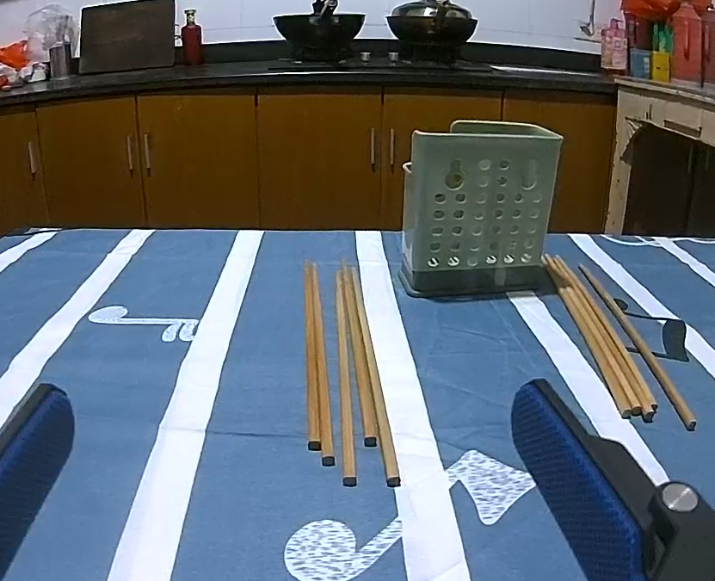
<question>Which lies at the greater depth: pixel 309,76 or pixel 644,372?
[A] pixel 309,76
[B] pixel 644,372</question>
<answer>A</answer>
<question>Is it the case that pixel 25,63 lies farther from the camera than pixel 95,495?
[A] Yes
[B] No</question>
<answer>A</answer>
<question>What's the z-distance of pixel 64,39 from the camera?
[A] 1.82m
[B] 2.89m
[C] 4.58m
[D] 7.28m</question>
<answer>A</answer>
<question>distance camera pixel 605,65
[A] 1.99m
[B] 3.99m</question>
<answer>A</answer>
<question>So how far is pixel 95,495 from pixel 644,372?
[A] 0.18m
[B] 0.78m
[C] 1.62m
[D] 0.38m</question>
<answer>D</answer>
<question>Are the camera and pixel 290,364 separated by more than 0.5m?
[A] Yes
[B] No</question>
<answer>B</answer>
